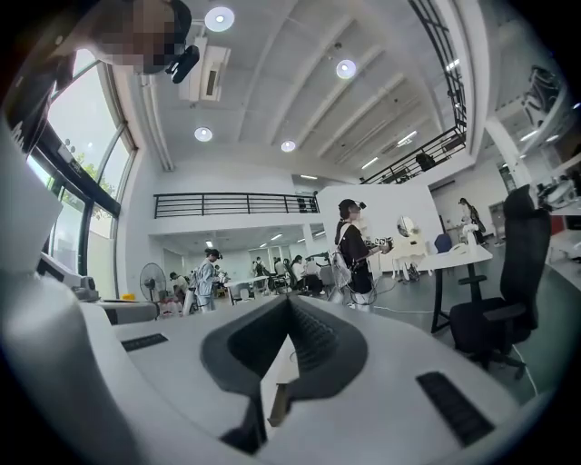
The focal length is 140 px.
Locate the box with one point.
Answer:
(281, 400)

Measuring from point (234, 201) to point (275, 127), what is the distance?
3.272m

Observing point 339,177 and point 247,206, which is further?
point 339,177

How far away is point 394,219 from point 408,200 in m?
0.616

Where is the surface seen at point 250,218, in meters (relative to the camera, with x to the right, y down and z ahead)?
(-1.356, -0.339, 4.316)

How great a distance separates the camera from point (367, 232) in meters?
3.824

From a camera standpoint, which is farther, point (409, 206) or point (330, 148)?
point (330, 148)

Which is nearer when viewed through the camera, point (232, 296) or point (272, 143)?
point (232, 296)

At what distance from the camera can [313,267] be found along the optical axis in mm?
4054

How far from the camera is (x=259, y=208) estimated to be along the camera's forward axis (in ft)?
15.732

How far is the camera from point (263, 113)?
12.928ft

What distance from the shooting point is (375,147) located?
581.7 centimetres

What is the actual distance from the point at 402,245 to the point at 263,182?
5.056 m

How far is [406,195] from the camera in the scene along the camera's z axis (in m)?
2.886

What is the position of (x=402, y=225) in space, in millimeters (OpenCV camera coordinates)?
(2874, -82, 2987)

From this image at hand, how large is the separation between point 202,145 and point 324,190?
512.3 centimetres

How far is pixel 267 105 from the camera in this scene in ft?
12.161

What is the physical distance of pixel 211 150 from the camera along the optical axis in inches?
172.17
